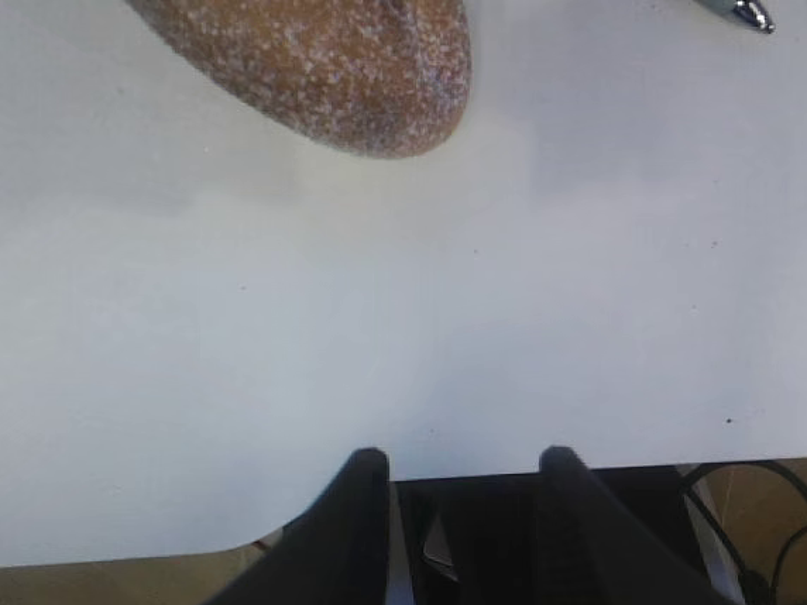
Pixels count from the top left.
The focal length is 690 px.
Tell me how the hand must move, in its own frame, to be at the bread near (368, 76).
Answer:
2.1 centimetres left, 6.7 centimetres up, 6.4 centimetres forward
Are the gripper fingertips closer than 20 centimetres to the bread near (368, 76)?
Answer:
Yep
